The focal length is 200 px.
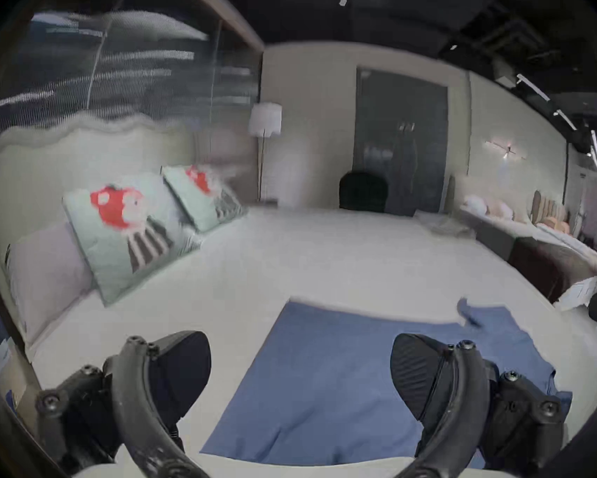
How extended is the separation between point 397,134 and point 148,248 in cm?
295.8

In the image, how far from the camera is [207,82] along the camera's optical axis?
1.31 meters

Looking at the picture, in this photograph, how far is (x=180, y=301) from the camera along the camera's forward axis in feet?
1.37

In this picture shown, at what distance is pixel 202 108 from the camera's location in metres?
1.35

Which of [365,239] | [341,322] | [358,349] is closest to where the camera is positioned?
[358,349]

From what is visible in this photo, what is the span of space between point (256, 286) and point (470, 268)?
779 millimetres

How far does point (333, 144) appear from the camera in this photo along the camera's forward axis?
2.49m

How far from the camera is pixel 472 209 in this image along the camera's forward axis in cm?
194.2

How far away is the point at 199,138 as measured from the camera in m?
1.42

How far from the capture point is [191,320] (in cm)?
36.6

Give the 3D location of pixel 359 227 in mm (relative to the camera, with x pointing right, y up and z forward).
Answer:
(307, 56, 968)

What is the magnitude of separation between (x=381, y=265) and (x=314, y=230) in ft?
1.26

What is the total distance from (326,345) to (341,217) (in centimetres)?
88.5

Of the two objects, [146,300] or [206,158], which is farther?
[206,158]

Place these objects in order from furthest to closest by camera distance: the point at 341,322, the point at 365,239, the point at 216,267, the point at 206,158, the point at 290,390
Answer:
1. the point at 206,158
2. the point at 365,239
3. the point at 216,267
4. the point at 341,322
5. the point at 290,390

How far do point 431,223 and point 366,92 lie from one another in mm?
2221

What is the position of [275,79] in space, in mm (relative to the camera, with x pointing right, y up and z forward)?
(-341, 2302, 2257)

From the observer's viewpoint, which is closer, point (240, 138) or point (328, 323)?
point (328, 323)

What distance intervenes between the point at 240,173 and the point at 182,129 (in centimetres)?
109.5

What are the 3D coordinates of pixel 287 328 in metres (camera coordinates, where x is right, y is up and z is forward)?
(-0.022, -0.176, 0.366)

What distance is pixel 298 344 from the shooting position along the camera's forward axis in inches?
12.96

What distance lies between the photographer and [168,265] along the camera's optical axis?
1.860ft

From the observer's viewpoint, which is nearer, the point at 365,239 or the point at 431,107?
the point at 365,239
